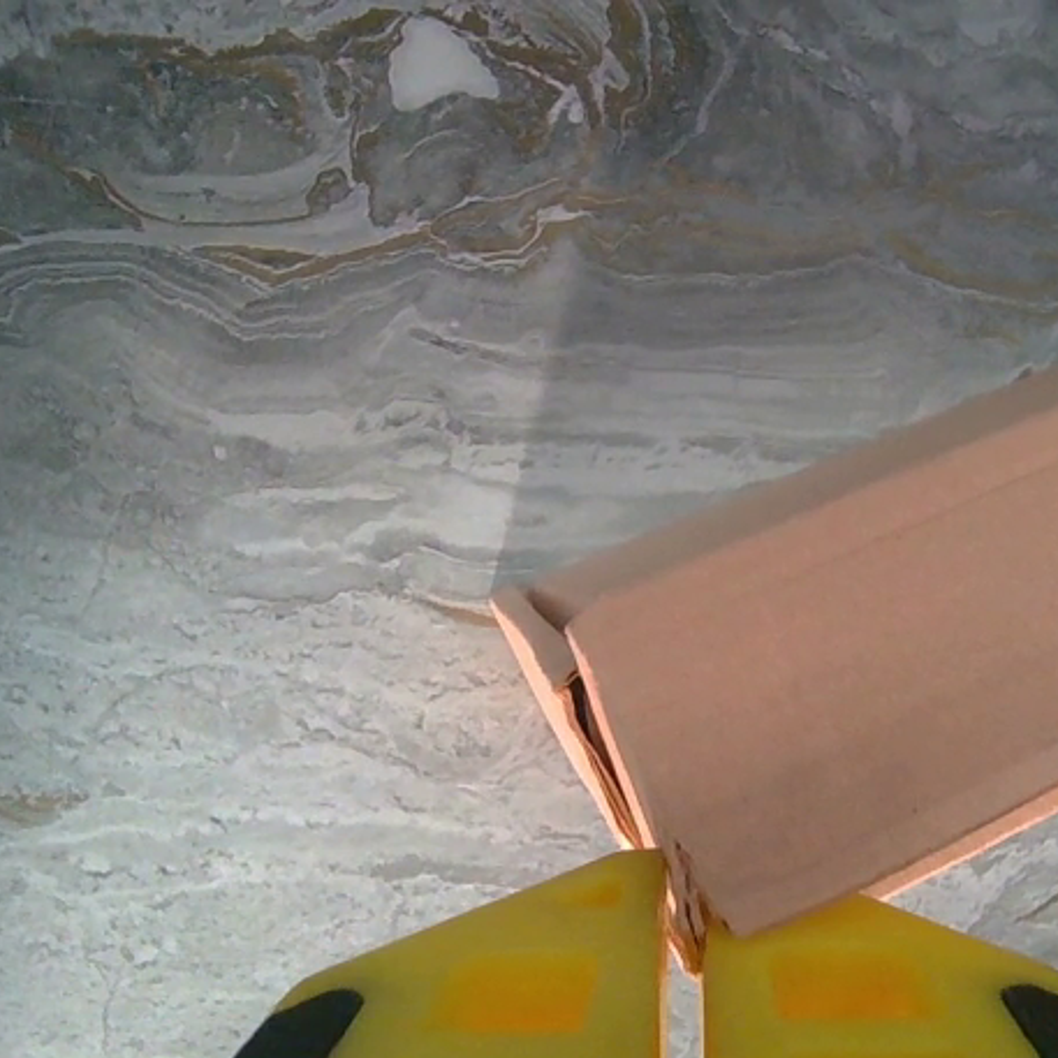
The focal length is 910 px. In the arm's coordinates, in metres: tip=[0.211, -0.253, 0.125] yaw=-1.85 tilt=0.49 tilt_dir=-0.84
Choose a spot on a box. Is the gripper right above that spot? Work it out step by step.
Box: at (834, 681)
Where the gripper would land: (539, 697)
Error right in the image ≈ 0.016 m
Error up in the image ≈ 0.022 m
Image right, in the arm's axes = (cos(yaw), sin(yaw)) = (cos(-1.85), sin(-1.85)) = (-0.276, -0.961)
Image up, in the arm's axes = (-sin(yaw), cos(yaw)) = (0.961, -0.276)
Move = error right × image right + error up × image up = 0.016 × (-0.276, -0.961) + 0.022 × (0.961, -0.276) = (0.017, -0.021) m
New position = tip + move = (0.211, -0.253) + (0.017, -0.021) = (0.228, -0.274) m
Length of the move = √(0.017² + (-0.021)²) = 0.027 m
Lined up (within 0.02 m)? 0.027 ≥ 0.02, so no
